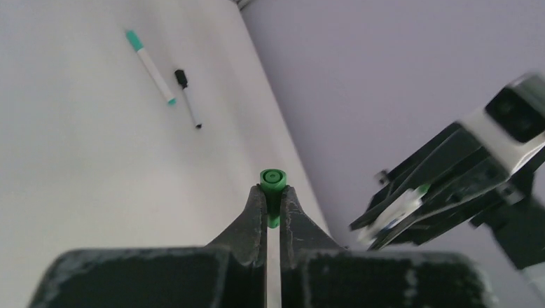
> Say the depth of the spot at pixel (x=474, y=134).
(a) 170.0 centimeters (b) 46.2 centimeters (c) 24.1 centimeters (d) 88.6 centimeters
(c) 24.1 centimeters
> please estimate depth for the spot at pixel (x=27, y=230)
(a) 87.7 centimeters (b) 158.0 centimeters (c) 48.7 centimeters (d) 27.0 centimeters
(d) 27.0 centimeters
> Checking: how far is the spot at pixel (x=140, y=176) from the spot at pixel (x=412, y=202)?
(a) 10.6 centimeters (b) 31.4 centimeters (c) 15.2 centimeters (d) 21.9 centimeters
(b) 31.4 centimeters
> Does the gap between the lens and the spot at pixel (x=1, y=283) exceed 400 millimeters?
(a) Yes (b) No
(b) No
